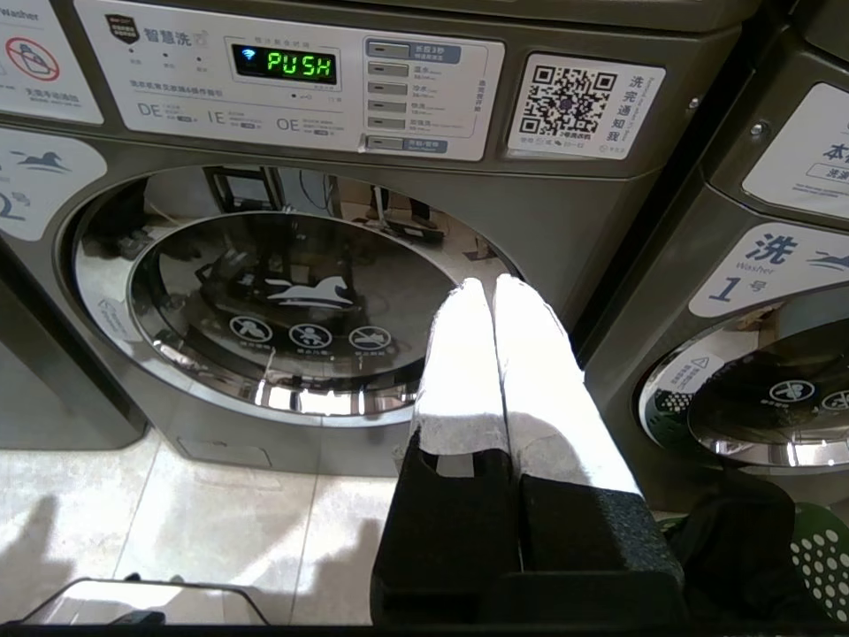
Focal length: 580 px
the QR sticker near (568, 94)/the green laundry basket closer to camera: the QR sticker
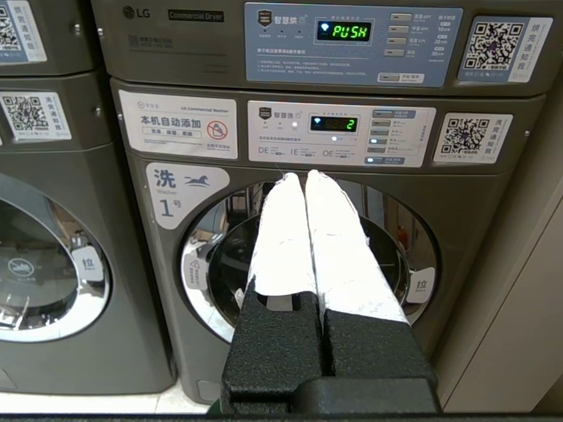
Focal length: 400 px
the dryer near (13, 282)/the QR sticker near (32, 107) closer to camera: the QR sticker
